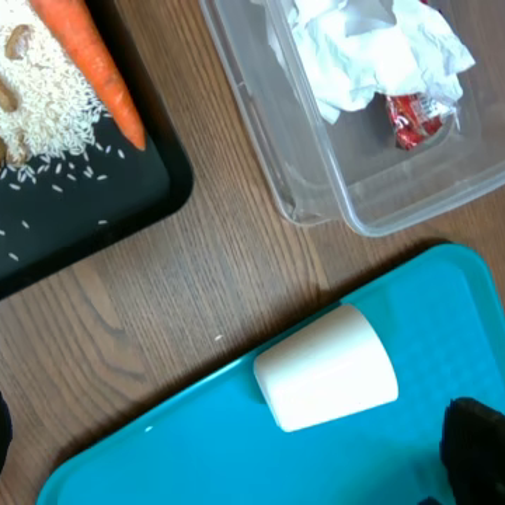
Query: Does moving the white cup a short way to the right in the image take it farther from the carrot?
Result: yes
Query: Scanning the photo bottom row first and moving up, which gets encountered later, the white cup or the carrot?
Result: the carrot
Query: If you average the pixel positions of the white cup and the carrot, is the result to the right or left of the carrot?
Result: right
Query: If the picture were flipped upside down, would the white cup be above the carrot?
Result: yes
